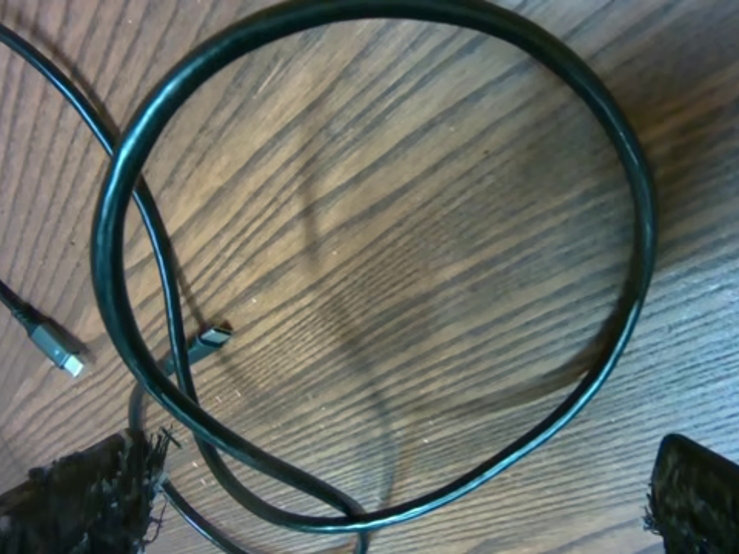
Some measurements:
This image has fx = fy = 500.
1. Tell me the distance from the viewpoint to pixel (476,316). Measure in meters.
0.142
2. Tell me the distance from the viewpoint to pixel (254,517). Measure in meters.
0.242
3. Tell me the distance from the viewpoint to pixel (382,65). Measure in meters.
0.123
